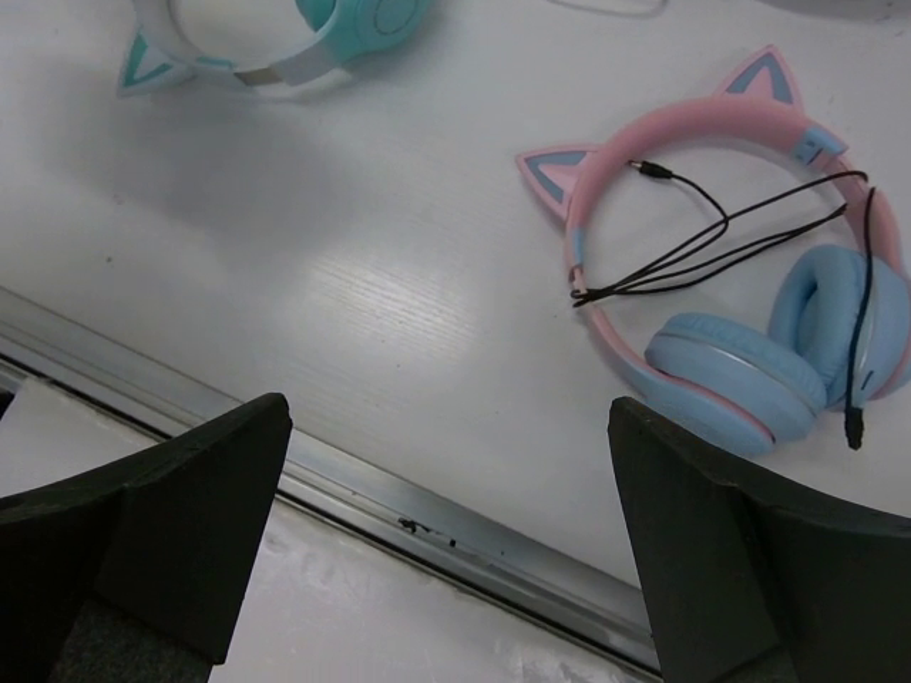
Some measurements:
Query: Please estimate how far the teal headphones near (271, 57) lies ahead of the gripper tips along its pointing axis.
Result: 26.7 cm
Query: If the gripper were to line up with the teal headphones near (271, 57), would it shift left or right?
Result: left
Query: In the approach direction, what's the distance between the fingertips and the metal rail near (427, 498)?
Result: 6.1 cm
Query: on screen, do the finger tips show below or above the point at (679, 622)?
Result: above
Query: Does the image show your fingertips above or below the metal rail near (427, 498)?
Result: above
